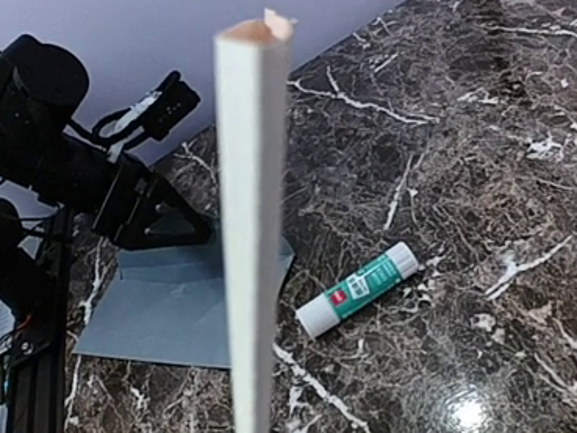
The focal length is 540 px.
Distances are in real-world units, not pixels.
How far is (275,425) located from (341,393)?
0.048 m

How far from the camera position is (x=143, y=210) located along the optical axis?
42.3 cm

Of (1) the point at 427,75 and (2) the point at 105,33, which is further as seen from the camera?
(2) the point at 105,33

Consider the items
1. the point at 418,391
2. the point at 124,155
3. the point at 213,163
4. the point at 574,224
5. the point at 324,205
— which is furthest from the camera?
the point at 213,163

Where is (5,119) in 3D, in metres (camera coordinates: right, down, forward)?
(-0.205, -0.068, 0.347)

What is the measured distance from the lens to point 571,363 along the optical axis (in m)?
0.265

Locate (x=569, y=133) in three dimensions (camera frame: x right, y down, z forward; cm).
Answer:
(22.5, -6.2, 38.4)

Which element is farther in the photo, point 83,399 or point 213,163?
point 213,163

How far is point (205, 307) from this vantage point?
0.447 m

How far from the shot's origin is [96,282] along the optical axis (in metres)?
0.564

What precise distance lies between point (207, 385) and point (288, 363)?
67 mm

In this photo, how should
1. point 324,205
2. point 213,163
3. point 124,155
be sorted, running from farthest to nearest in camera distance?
point 213,163 > point 324,205 > point 124,155

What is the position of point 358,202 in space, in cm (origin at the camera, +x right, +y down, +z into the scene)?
(6.0, -1.2, 45.3)

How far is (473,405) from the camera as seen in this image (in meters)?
0.278

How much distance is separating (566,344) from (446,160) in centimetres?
20.4

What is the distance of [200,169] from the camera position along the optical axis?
25.10 inches

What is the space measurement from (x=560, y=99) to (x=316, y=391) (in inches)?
12.37

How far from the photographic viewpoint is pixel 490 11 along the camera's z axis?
0.577 m

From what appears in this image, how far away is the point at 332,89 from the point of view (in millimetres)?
619

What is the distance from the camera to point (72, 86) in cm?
35.0

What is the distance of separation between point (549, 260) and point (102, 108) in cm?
59.2

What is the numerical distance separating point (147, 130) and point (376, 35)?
1.238ft

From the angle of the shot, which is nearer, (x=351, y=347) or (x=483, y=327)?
(x=483, y=327)
